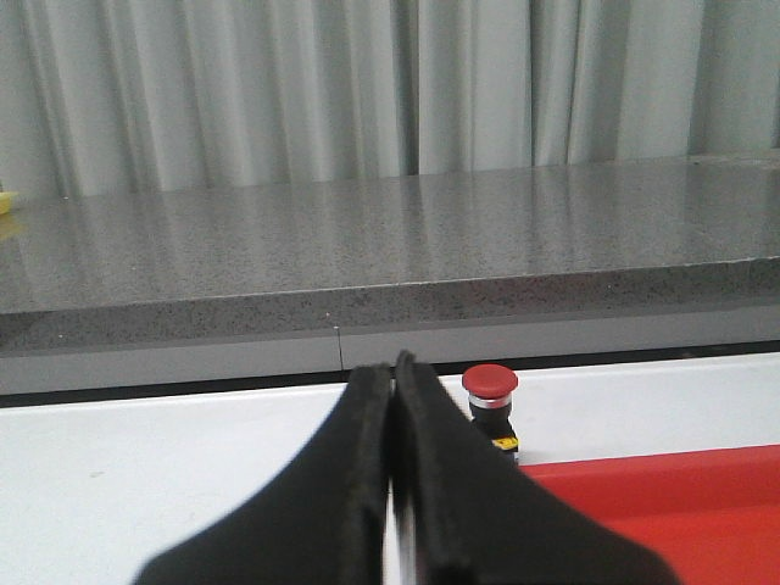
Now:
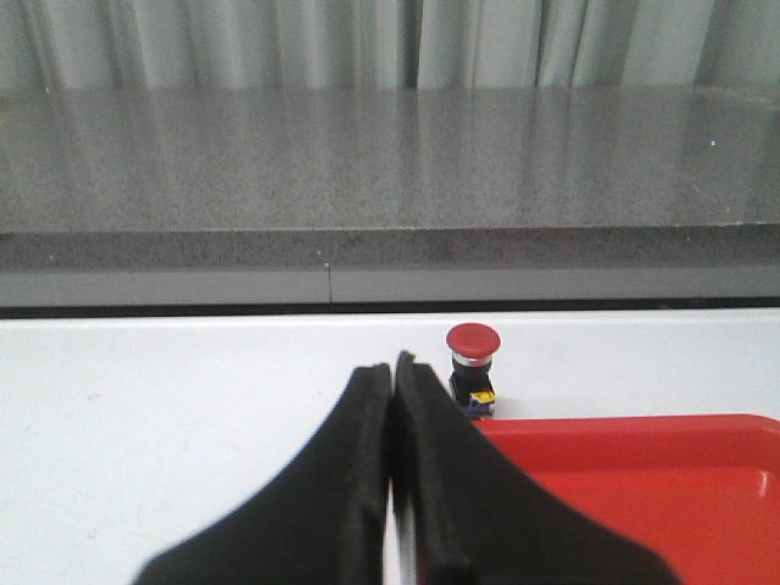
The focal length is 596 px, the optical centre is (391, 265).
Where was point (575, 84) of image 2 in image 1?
[571, 162]
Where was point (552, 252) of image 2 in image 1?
[564, 301]
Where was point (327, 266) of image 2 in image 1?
[336, 329]
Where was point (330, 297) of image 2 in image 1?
[342, 364]
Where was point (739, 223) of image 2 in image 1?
[750, 259]
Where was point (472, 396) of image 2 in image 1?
[494, 443]
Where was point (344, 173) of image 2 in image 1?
[350, 244]
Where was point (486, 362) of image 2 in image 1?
[506, 403]
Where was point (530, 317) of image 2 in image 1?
[549, 371]
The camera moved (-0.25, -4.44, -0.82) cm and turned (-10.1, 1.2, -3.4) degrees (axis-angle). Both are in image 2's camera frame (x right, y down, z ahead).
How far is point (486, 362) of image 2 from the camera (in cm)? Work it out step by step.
In image 1: (506, 403)
Lens distortion: small
Without the rotation = (506, 403) rotated by (10.1, -1.2, 3.4) degrees = (485, 301)
Parallax in y = 301 - 362 = -61 px
Pixels from centre = 301 - 265 = 36 px
Depth = (focal length * move down - pixels from centre * move ahead) / parallax = (596 * (-4.44) - 36 * (-0.82)) / (-61) = (-2646.24 - (-29.52)) / (-61) = -2616.72 / (-61) = 42.9 cm
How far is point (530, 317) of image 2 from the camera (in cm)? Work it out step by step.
In image 1: (549, 371)
Lens distortion: small
Without the rotation = (549, 371) rotated by (10.1, -1.2, 3.4) degrees = (530, 273)
Parallax in y = 273 - 317 = -44 px
Pixels from centre = 273 - 265 = 8 px
Depth = (focal length * move down - pixels from centre * move ahead) / parallax = (596 * (-4.44) - 8 * (-0.82)) / (-44) = (-2646.24 - (-6.56)) / (-44) = -2639.68 / (-44) = 60.0 cm
